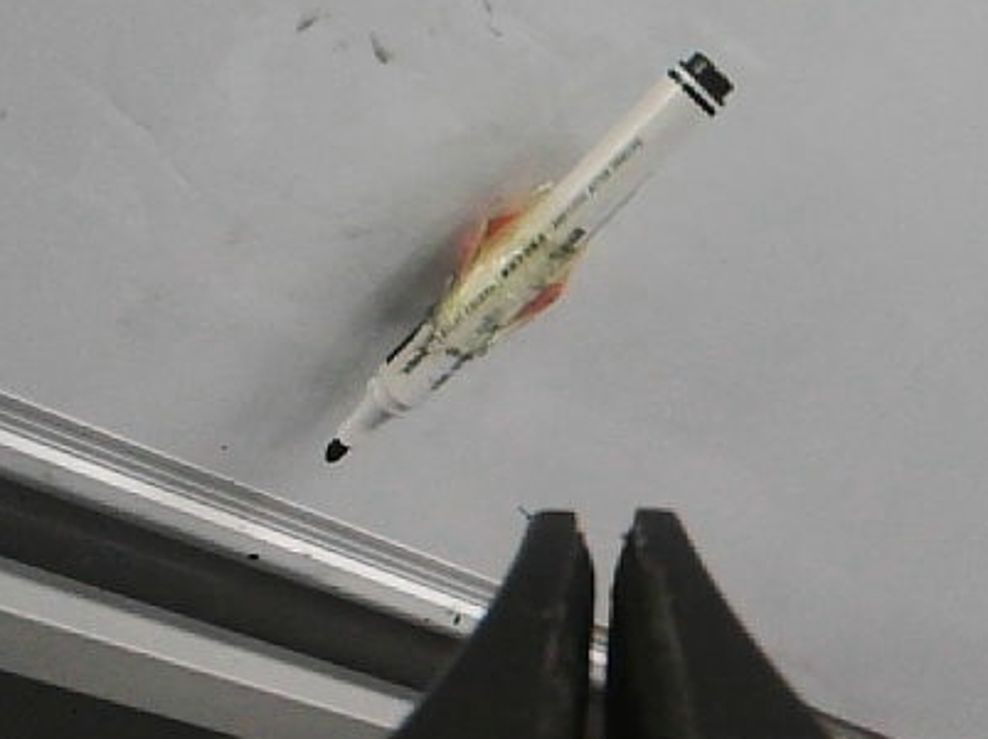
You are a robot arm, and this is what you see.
Tell me the sideways offset of the taped marker pen relative to the end effector. Round it. Answer: Left by 2 centimetres.
Determine if the end effector, advanced 10 centimetres along its pointing direction, would still be short of the taped marker pen. Write 1 for yes and 0 for no. Answer: 1
